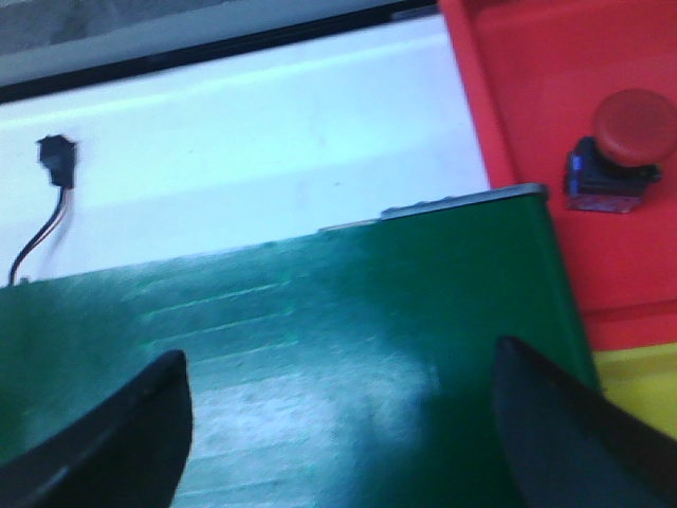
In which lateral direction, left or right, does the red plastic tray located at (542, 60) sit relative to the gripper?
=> Right, I think.
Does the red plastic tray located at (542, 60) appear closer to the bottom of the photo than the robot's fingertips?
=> No.
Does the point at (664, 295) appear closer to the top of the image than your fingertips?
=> Yes.
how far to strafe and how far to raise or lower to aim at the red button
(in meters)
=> About 0.130 m right and 0.040 m up.
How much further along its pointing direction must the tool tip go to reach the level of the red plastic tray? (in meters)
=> 0.247 m more.
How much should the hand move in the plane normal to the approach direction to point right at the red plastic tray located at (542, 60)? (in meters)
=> The gripper should go 0.129 m right and 0.063 m up.
